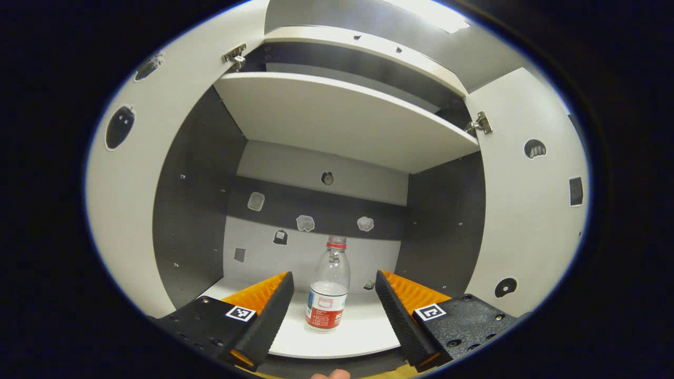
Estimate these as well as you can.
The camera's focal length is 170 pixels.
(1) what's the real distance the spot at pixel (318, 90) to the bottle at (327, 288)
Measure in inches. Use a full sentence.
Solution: Taking depth into account, the spot at pixel (318, 90) and the bottle at (327, 288) are 12.7 in apart.
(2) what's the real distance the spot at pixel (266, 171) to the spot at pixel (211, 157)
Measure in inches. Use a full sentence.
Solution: Taking depth into account, the spot at pixel (266, 171) and the spot at pixel (211, 157) are 6.5 in apart.
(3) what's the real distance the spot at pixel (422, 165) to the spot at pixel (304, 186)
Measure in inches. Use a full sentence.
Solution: Taking depth into account, the spot at pixel (422, 165) and the spot at pixel (304, 186) are 12.3 in apart.
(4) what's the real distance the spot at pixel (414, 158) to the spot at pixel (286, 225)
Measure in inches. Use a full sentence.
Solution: Taking depth into account, the spot at pixel (414, 158) and the spot at pixel (286, 225) are 14.3 in apart.
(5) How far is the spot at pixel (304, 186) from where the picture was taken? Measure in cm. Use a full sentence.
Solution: Along the camera's viewing axis, the spot at pixel (304, 186) is 41.9 cm out.
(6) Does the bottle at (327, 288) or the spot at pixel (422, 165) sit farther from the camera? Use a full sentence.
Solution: Depth comparison of the bottle at (327, 288) and the spot at pixel (422, 165): the farther is the spot at pixel (422, 165).
